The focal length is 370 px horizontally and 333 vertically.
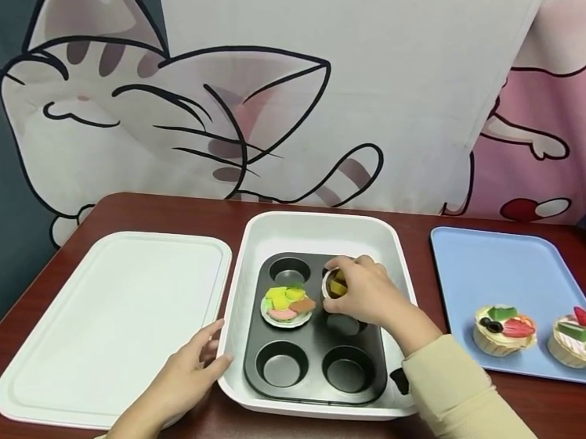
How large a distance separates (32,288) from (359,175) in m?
0.60

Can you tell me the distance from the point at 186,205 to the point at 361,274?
47.3 centimetres

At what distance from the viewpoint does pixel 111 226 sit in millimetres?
692

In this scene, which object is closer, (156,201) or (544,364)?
(544,364)

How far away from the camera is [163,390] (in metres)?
0.35

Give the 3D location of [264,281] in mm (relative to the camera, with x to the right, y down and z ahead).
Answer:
(-46, 108, 572)

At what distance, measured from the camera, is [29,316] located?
510 millimetres

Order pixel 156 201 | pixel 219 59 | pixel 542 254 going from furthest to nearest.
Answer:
pixel 156 201, pixel 542 254, pixel 219 59

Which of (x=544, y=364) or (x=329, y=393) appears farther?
(x=544, y=364)

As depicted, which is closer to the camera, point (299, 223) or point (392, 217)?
point (299, 223)

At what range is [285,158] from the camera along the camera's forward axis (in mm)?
691

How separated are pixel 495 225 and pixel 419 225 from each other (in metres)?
0.15

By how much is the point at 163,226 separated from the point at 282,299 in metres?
0.33

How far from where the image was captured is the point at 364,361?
1.568 feet

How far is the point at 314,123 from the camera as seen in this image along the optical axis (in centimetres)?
63.7

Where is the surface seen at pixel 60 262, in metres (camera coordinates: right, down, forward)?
(-0.394, 0.081, 0.603)

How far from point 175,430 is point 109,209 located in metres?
0.50

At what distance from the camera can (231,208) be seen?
76.4 cm

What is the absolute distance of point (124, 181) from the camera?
2.458ft

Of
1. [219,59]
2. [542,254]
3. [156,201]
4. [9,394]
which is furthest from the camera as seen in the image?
[156,201]

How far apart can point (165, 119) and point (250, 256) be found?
311 mm

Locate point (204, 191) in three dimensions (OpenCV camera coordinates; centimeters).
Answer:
(-18.5, -6.5, 76.2)

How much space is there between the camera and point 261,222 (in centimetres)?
62.6
